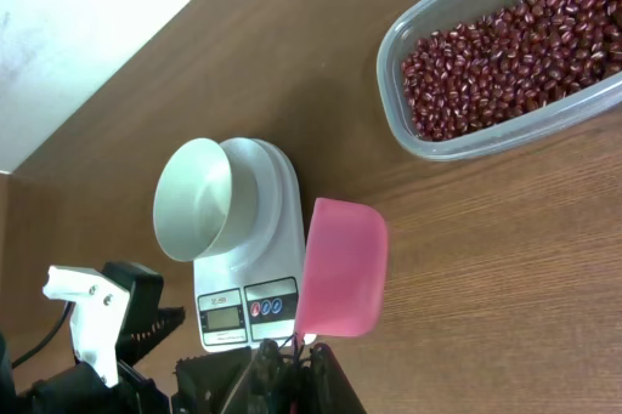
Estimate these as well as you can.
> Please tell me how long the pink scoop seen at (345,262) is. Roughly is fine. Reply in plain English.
Maybe 0.04m.
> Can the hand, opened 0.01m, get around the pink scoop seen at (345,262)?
No
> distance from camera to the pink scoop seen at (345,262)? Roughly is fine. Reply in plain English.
I'd estimate 0.10m.
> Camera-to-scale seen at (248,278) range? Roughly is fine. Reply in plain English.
Approximately 0.40m.
